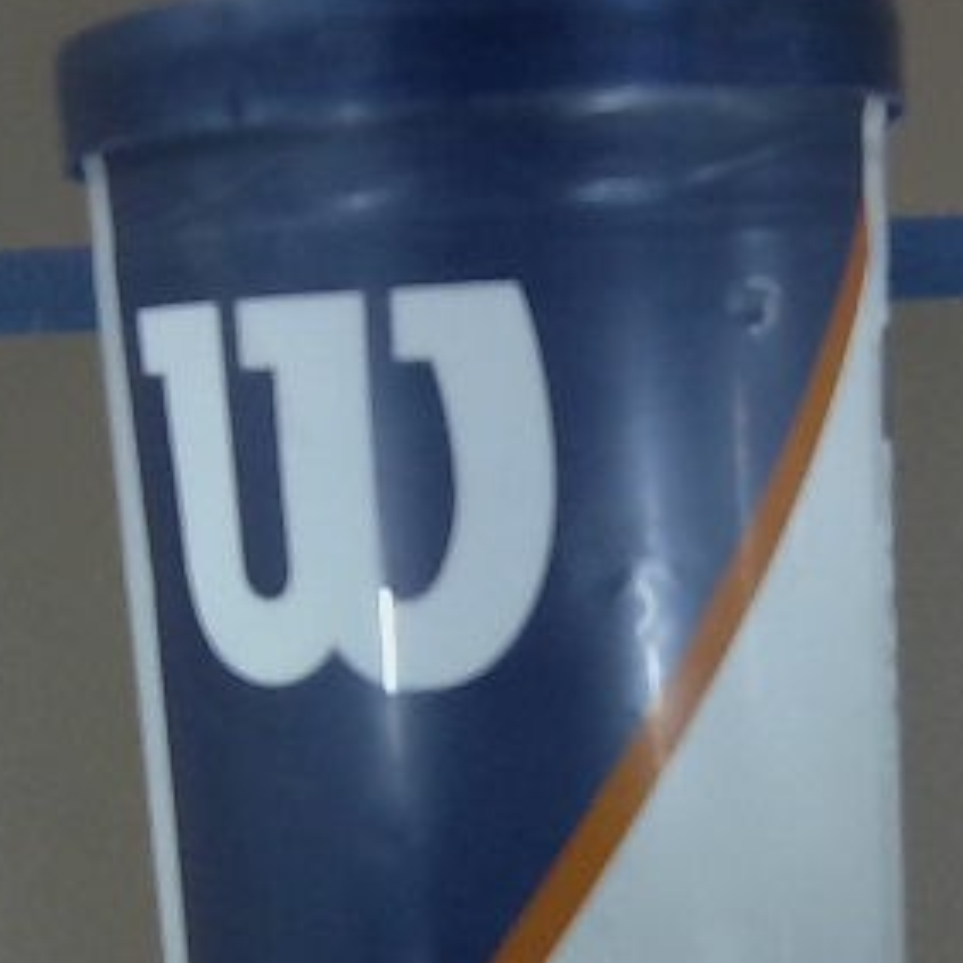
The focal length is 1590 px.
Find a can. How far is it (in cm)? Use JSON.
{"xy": [490, 254], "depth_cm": 11.6}
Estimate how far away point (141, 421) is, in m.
0.13
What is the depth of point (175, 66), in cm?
11.9
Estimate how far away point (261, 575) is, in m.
0.13
